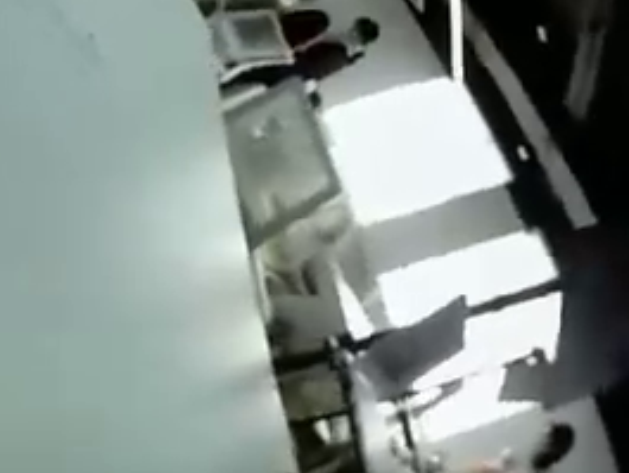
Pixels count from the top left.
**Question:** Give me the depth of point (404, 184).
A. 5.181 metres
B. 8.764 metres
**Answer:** A.

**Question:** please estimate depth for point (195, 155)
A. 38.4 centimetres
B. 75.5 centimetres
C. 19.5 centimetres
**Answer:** B.

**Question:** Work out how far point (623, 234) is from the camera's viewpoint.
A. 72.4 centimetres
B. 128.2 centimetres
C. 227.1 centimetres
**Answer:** A.

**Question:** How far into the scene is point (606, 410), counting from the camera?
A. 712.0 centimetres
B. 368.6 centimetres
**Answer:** B.

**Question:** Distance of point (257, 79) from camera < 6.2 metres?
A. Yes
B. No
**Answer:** A.

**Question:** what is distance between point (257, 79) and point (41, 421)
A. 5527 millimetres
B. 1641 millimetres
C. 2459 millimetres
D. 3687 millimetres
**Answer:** D.

